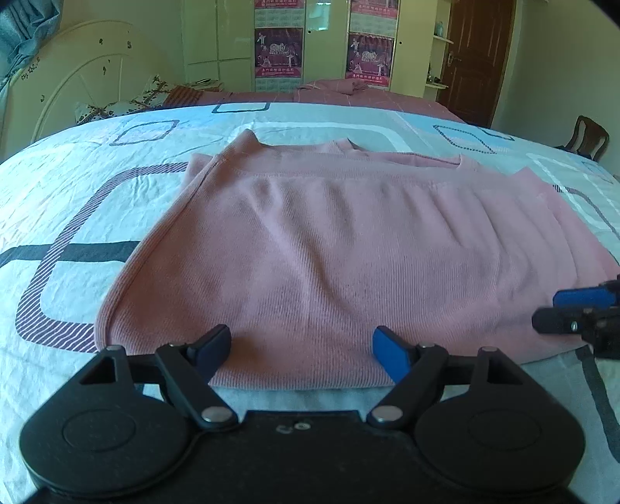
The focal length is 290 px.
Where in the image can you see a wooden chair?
(589, 135)

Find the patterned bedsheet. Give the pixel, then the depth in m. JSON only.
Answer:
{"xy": [69, 202], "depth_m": 0.249}

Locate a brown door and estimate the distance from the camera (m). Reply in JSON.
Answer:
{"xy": [476, 58], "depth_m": 2.086}

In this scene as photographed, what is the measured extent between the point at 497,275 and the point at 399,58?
98.35 inches

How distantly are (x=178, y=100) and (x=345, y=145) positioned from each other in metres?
1.457

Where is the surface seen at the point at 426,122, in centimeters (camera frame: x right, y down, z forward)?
(23.7, -27.0, 47.3)

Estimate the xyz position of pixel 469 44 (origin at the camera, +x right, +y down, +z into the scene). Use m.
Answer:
(1.741, -2.295, 1.990)

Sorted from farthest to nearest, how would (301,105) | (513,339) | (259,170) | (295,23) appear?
(295,23) > (301,105) > (259,170) > (513,339)

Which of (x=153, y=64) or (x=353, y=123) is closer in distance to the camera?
(x=353, y=123)

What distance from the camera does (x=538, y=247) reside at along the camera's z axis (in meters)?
0.212

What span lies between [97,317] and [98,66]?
56.24 inches

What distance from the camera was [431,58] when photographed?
2.114m

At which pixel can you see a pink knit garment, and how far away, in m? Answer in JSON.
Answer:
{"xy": [341, 248], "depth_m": 0.204}

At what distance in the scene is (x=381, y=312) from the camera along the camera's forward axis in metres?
0.167

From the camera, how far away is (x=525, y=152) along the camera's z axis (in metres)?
0.447

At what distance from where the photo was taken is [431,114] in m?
1.322

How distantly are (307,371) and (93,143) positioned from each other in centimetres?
50.6

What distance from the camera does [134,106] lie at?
38.13 inches

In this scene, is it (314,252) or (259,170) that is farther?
(259,170)

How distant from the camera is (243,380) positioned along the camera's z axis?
5.29 inches

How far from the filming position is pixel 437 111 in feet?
4.575

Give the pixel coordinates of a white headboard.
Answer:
(78, 78)
